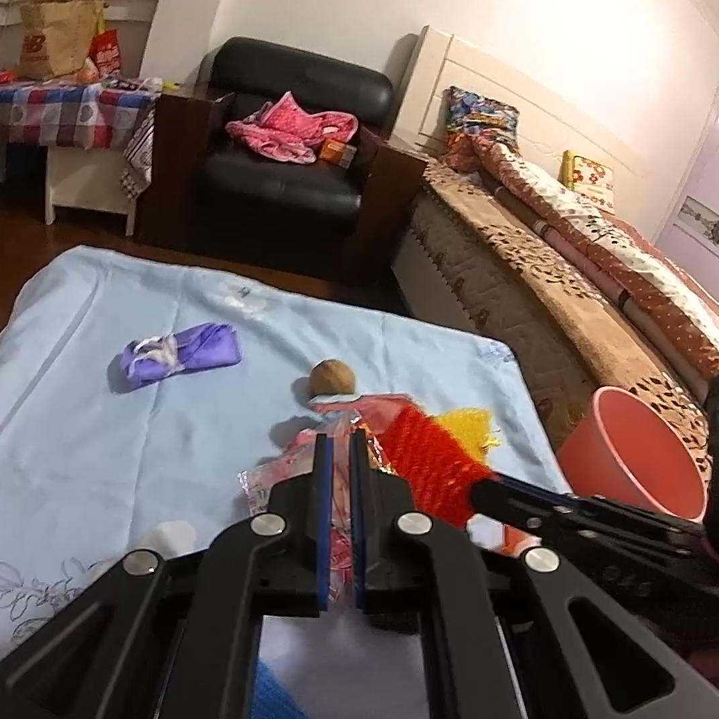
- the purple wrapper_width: 31mm
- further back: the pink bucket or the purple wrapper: the pink bucket
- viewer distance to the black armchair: 1300mm
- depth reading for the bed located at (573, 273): 895mm
